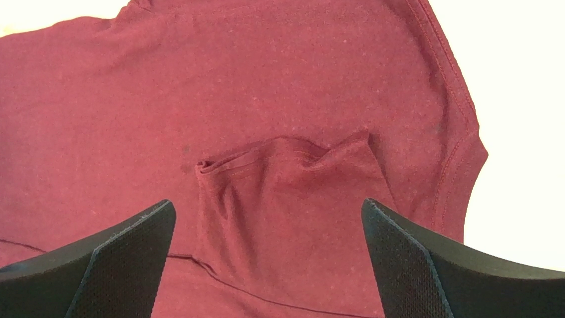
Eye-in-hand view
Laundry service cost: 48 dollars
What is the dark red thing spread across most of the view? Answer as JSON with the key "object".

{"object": "fabric"}

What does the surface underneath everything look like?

A plain white surface

How far apart, point to point, are the spot at pixel (288, 200) and pixel (63, 255) (metres)?

Straight line: 0.212 m.

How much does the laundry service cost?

48 dollars

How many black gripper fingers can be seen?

Two

